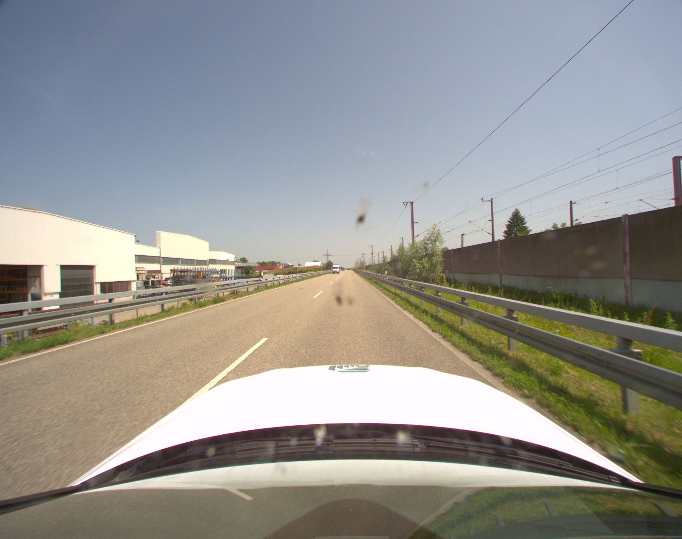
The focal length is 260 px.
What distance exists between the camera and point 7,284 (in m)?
23.7

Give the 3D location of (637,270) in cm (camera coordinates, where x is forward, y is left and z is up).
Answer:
(872, -997, -8)

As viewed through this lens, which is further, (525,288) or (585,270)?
(525,288)

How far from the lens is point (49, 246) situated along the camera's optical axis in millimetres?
22931

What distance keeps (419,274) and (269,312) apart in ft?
46.6

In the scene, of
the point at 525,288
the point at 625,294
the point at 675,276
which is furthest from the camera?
the point at 525,288

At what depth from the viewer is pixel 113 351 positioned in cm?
474

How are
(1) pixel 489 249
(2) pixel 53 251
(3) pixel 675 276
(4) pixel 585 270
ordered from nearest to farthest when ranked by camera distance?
(3) pixel 675 276 → (4) pixel 585 270 → (1) pixel 489 249 → (2) pixel 53 251

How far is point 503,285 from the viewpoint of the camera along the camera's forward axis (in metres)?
15.0

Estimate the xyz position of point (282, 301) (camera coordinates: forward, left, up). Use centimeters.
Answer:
(1190, 293, -154)

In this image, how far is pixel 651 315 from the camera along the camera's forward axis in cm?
763

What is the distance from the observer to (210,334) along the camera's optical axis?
5.92m

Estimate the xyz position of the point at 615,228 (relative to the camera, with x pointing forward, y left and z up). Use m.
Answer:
(9.39, -9.95, 1.44)

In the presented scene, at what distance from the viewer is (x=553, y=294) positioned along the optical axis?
11.2m

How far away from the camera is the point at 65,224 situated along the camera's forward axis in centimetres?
2443

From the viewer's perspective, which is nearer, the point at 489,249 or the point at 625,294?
the point at 625,294

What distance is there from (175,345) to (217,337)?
0.78 meters

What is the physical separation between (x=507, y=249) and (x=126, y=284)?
41.2m

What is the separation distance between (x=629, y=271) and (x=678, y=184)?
34.4 m

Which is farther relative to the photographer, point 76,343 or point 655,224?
point 655,224

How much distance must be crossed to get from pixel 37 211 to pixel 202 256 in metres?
47.7

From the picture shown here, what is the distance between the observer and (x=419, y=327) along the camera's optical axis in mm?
6409

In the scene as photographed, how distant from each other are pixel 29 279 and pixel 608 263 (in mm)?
39989
